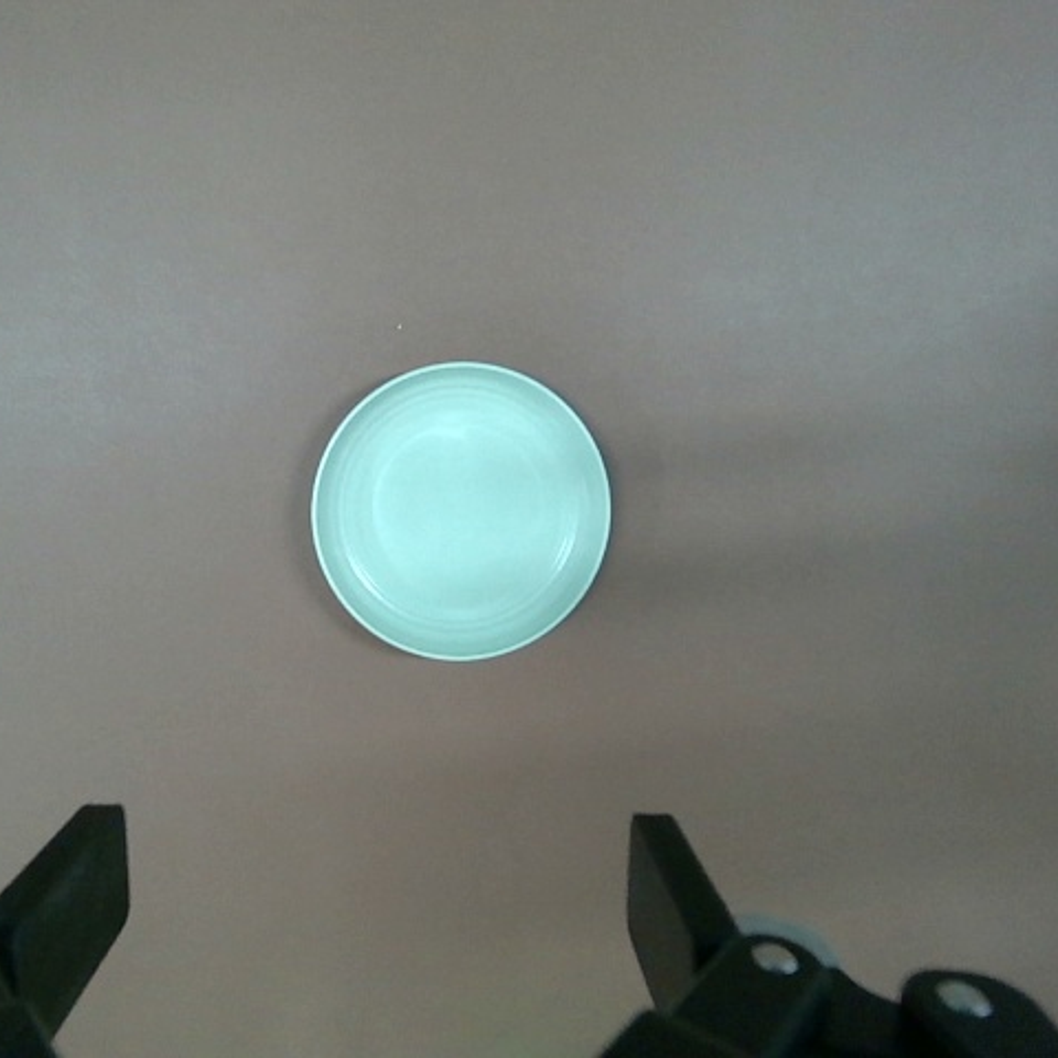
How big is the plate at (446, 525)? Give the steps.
True size ≈ 18.3 cm
Opposite edges: (355, 617), (567, 405)
Apparent size = √((567 − 355)² + (617 − 405)²) = 300 px
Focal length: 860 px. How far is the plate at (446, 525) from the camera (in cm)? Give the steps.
Distance from the camera = focal length × true size ÷ apparent size = 860 × 18.3 ÷ 300 = 52.5 cm
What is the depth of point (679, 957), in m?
0.110
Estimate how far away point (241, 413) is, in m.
0.526
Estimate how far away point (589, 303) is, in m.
0.515
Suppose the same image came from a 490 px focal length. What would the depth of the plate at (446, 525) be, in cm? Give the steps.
Distance from the camera = focal length × true size ÷ apparent size = 490 × 18.3 ÷ 300 = 29.9 cm
